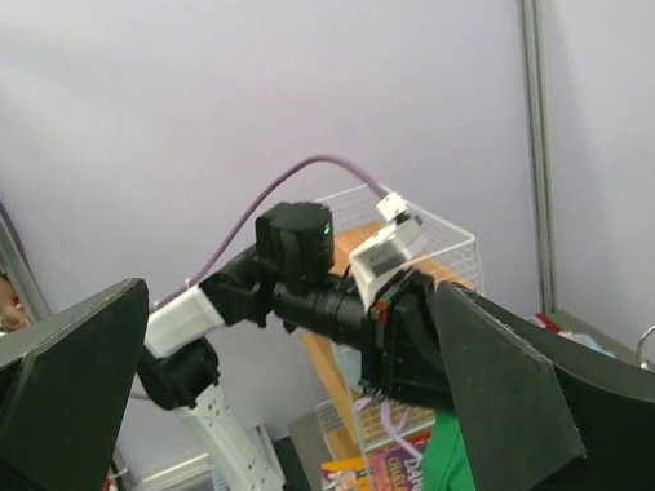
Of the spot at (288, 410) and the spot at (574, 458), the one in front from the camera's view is the spot at (574, 458).
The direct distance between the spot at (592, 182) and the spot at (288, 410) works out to 760 millimetres.
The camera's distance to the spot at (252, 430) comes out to 1058 millimetres.
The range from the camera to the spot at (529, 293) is 1210 millimetres.
